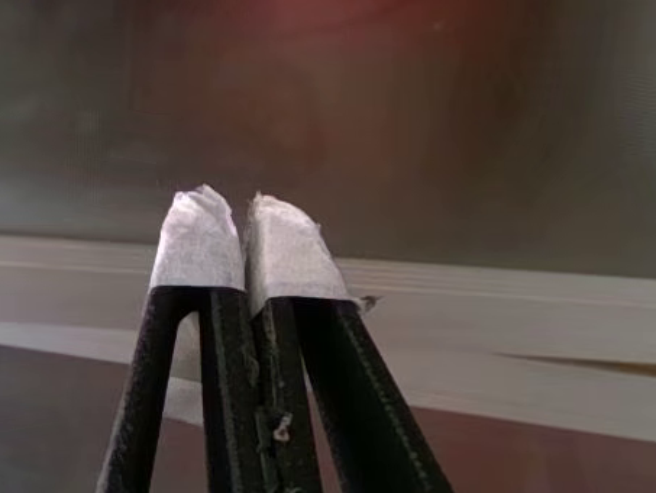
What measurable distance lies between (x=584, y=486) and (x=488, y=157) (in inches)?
6.09

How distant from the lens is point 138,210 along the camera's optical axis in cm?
32.8

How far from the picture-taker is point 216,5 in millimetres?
284

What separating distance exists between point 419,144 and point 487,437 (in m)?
0.125

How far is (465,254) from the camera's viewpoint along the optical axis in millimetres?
346

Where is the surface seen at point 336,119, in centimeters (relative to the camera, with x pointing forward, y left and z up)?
(31.1, -0.1, 4.1)

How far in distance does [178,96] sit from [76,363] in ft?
0.390

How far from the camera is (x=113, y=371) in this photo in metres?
0.357

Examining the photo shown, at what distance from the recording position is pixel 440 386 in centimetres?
35.5

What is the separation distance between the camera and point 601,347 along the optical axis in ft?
1.151

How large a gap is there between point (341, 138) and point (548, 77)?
0.066 meters

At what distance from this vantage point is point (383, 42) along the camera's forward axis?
0.968 ft

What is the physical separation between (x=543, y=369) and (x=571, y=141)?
85 millimetres

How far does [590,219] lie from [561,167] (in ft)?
0.081

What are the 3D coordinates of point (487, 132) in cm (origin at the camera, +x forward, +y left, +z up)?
(31.6, -4.9, 3.7)

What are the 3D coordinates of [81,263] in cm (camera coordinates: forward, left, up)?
(33.2, 9.0, -0.6)

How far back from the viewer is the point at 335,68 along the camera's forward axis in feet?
0.983

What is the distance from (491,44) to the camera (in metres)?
0.297
